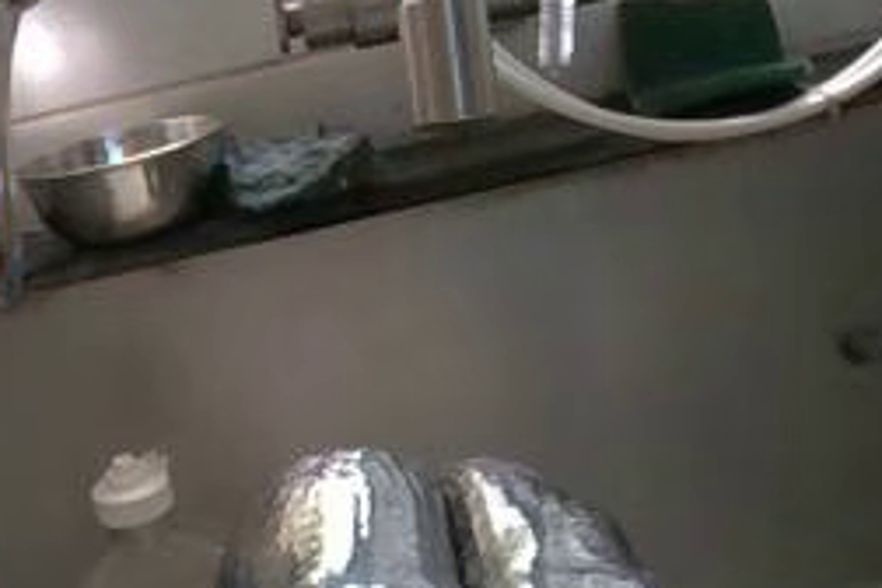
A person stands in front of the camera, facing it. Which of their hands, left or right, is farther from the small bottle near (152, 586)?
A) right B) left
B
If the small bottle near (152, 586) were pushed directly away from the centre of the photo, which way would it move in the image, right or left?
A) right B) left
B
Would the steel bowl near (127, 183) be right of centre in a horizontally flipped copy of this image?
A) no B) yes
B
